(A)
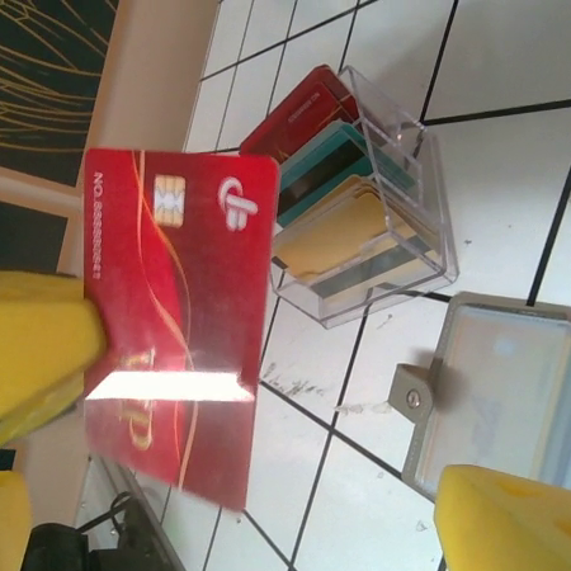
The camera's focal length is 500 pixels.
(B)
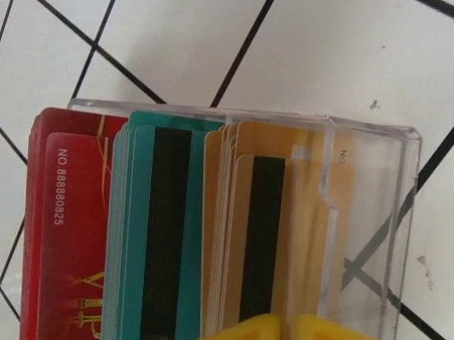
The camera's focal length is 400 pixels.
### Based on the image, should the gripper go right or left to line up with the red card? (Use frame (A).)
Left.

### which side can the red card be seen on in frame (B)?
Left.

